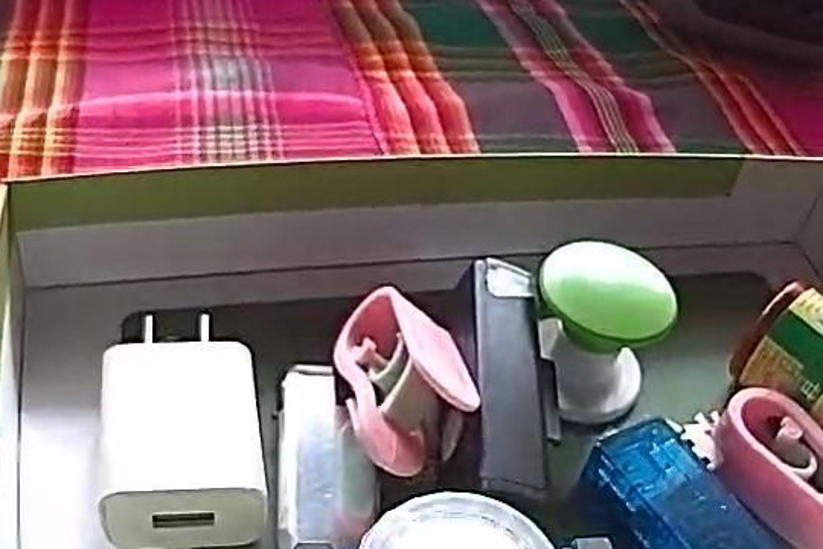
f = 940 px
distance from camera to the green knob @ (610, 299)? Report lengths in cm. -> About 21.5 cm
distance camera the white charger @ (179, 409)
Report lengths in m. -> About 0.183 m
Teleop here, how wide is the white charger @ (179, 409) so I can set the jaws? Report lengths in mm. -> About 32 mm
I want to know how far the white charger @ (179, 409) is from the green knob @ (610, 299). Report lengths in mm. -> About 99 mm
